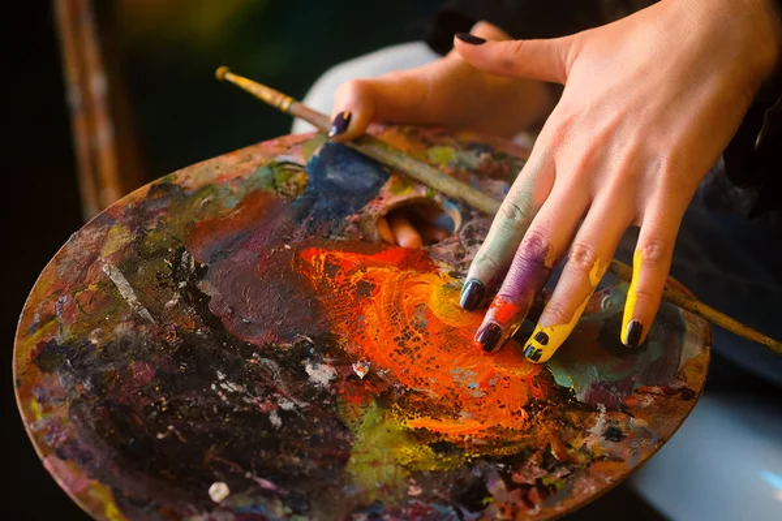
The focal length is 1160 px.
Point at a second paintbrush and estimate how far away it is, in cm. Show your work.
Location: (369, 145)
Edges: (218, 69), (497, 210)
Size in pixels = √((497 - 218)² + (210 - 69)²) = 313 px
Real size ≈ 15.0 cm
Distance = focal length × real size / size in pixels = 1160 × 15.0 / 313 = 55.6 cm
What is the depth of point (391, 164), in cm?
55.9
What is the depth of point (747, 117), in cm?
52.0
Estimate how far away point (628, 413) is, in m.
0.462
